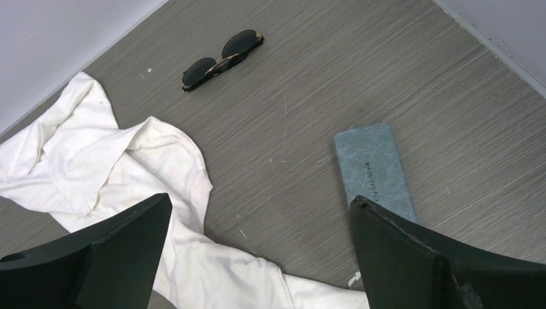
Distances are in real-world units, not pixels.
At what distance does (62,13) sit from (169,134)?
28.5cm

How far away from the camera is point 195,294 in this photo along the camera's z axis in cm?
37.4

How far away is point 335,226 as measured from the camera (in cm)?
37.6

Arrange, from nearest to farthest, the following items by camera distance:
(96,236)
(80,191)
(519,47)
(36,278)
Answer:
(36,278), (96,236), (519,47), (80,191)

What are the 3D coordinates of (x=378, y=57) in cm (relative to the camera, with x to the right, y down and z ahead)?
(14.0, -12.9, 41.9)

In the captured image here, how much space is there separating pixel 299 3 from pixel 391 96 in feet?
0.678

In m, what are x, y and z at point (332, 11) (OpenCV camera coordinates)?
(0.087, -0.206, 0.458)

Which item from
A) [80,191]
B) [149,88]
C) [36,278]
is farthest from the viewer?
[149,88]

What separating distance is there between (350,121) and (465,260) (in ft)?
1.132

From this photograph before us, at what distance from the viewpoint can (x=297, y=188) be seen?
402mm

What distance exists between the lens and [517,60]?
0.370 meters

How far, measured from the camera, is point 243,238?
0.404 meters

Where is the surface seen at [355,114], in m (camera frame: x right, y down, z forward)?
(0.106, -0.051, 0.407)

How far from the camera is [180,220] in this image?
0.398m

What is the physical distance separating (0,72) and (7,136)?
13.4cm

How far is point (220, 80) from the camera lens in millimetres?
481

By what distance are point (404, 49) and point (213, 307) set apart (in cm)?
40.5

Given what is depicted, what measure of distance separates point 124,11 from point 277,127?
0.378m

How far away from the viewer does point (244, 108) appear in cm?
45.6

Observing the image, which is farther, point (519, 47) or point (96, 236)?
point (519, 47)

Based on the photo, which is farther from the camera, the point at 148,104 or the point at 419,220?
the point at 148,104

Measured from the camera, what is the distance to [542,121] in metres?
0.346

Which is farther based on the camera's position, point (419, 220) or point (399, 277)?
point (419, 220)
